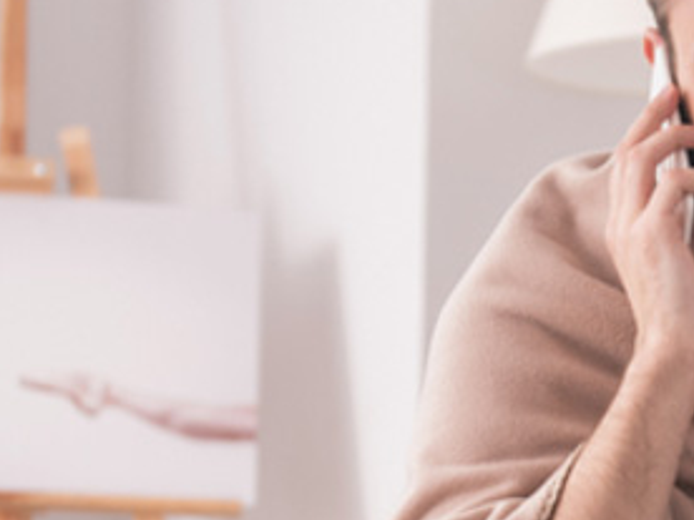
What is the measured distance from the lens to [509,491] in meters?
1.39

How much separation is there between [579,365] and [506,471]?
11 centimetres

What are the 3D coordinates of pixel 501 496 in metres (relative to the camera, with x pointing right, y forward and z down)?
(0.11, 1.39, 0.17)

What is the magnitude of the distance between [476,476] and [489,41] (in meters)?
1.64

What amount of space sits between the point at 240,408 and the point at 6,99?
2.04 ft

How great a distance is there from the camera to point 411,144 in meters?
2.96

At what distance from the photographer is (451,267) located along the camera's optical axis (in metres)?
2.91

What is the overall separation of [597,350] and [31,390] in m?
1.59

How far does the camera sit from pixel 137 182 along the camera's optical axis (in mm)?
3976

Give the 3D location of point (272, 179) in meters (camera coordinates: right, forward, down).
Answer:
(-0.13, 3.49, -0.14)

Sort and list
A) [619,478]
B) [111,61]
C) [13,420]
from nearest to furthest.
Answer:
[619,478] → [13,420] → [111,61]

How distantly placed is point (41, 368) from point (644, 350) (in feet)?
5.53

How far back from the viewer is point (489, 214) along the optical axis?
2.92 m

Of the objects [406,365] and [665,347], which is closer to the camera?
[665,347]

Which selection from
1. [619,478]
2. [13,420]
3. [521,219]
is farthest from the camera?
[13,420]

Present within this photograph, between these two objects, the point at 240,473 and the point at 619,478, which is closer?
the point at 619,478

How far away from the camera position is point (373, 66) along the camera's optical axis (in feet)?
10.2

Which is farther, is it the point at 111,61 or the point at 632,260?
the point at 111,61

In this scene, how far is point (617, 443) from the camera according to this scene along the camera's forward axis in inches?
51.9

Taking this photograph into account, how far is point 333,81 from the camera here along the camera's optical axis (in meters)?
3.26

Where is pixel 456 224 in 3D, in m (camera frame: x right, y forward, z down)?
(0.16, 2.91, -0.05)

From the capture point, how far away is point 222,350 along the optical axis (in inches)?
118

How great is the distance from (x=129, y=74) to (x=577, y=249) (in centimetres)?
259
